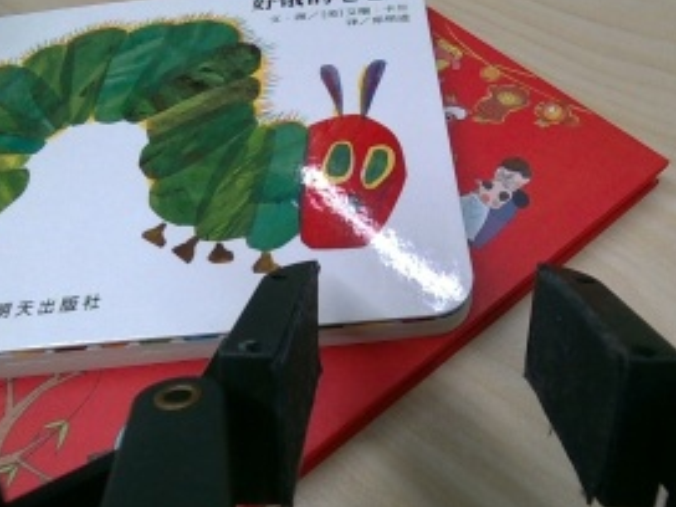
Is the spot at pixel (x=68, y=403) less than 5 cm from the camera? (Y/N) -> N
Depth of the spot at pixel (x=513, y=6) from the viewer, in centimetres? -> roughly 20.0 cm
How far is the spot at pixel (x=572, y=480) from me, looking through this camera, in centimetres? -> roughly 11.4 cm
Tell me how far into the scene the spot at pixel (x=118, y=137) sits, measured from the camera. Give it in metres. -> roughly 0.156 m
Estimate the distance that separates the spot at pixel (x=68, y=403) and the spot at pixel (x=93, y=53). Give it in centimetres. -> roughly 11.0 cm
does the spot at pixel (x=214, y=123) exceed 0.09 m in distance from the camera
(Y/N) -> Y
